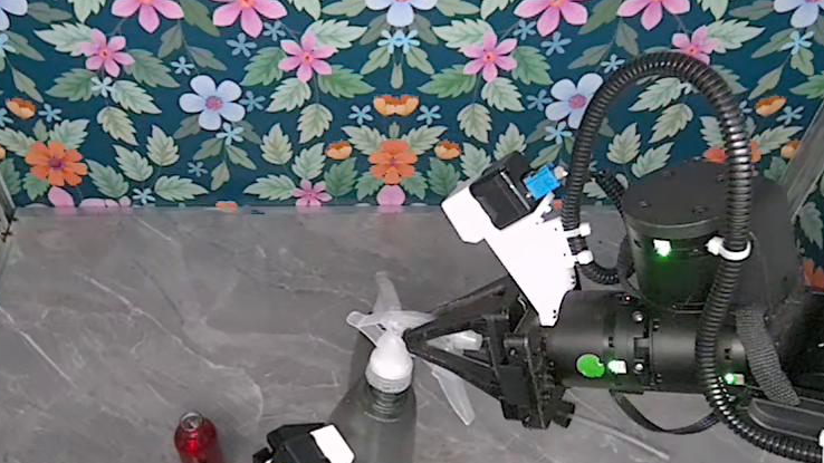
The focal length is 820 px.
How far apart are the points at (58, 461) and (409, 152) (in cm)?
62.6
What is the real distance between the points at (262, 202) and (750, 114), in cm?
71.2
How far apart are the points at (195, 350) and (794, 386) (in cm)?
81.0
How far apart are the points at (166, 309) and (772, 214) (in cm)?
88.1
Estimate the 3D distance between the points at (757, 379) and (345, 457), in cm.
27.4
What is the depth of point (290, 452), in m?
0.553
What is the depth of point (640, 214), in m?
0.390
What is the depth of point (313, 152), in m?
1.189
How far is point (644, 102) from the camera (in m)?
1.128
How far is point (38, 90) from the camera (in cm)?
110.0
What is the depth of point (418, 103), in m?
1.126
